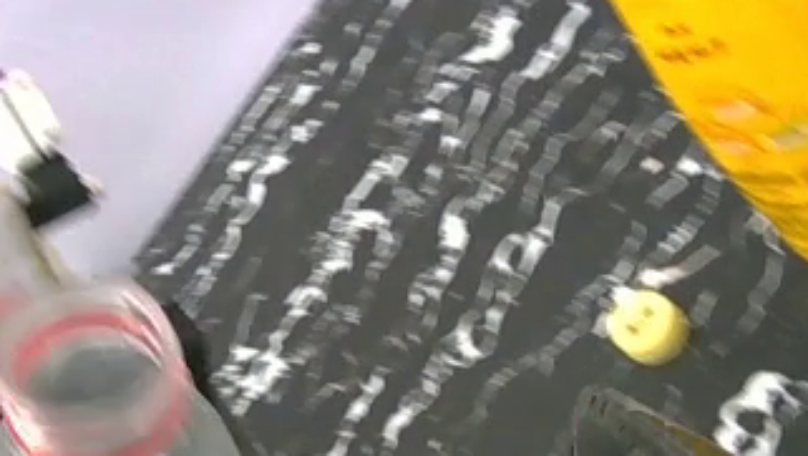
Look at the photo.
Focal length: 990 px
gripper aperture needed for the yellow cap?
Roughly 38 mm.
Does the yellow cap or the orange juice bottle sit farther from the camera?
Probably the yellow cap.
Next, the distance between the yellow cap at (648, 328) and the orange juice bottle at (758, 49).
approx 160 mm
